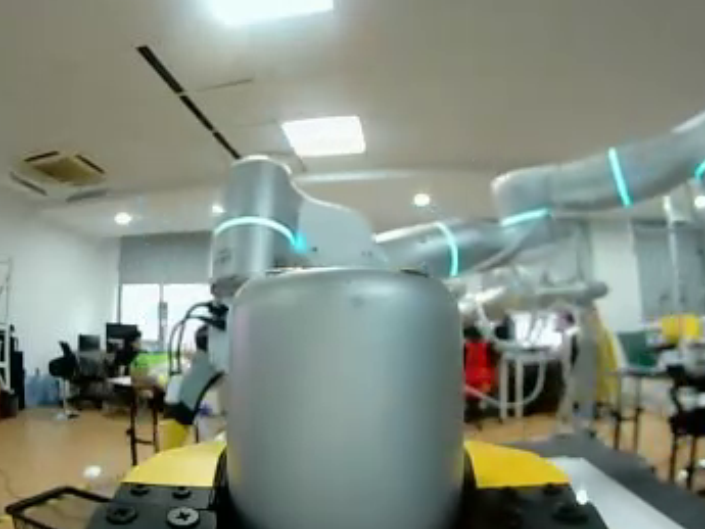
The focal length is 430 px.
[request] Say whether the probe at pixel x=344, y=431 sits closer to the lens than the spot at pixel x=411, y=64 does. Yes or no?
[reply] Yes.
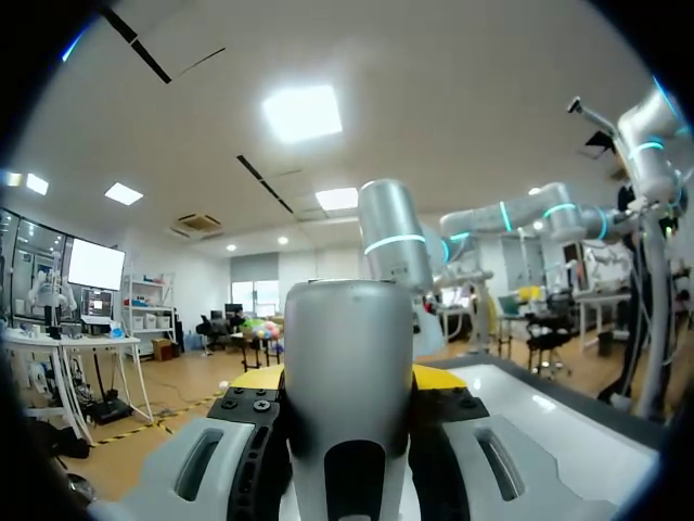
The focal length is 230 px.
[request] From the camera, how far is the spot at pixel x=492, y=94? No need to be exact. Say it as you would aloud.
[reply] One hundred thirty-four centimetres.
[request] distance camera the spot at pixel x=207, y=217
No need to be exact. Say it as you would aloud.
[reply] Three hundred thirty-eight centimetres.
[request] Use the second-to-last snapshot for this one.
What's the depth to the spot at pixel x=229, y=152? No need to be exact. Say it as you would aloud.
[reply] Three hundred sixty-four centimetres.
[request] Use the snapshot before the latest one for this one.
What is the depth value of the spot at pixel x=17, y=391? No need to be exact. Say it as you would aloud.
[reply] Three hundred sixty-three centimetres.
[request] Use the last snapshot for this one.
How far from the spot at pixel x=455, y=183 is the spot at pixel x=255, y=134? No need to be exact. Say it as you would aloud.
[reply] Two hundred seventy-seven centimetres.
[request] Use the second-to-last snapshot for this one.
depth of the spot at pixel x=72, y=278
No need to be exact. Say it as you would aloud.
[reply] Four hundred seventy-seven centimetres.
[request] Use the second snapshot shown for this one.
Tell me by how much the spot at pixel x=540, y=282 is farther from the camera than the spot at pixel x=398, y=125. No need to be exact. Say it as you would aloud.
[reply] One hundred seventy-eight centimetres.
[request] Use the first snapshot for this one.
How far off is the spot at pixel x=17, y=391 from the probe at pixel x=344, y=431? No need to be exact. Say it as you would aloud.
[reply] Five hundred thirty-six centimetres.
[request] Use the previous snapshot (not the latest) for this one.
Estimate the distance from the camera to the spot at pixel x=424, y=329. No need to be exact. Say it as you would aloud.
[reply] Eight centimetres.
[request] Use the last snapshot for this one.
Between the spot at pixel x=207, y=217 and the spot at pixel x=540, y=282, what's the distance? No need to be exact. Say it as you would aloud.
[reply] Six hundred sixty-nine centimetres.
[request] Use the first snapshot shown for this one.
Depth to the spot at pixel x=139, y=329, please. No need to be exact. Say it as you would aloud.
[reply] Four hundred ninety-three centimetres.
